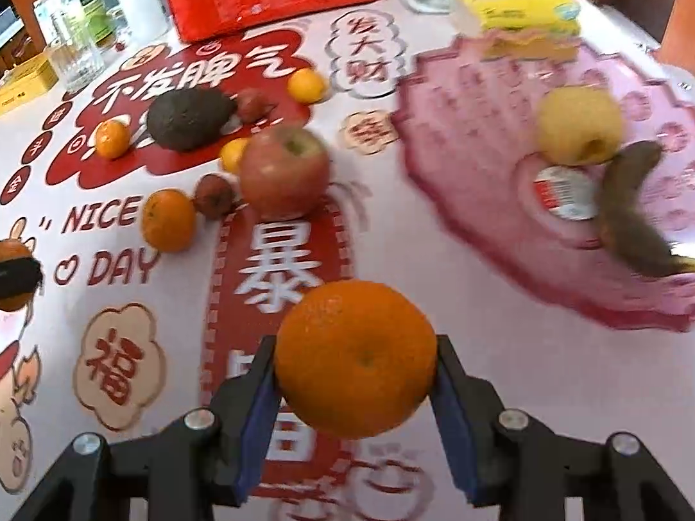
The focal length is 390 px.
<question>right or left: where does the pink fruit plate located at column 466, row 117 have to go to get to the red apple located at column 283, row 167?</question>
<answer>Left.</answer>
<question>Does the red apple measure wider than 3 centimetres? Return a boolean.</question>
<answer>True</answer>
